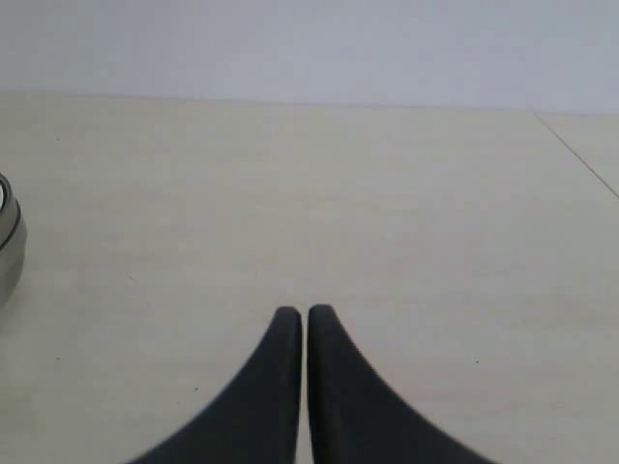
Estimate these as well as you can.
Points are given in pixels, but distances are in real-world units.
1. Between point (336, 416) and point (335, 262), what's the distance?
~32.2 cm
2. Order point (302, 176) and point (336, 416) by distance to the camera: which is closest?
Going with point (336, 416).
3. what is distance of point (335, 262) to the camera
That's 39.2 cm.
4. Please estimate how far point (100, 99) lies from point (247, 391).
About 65.6 cm.
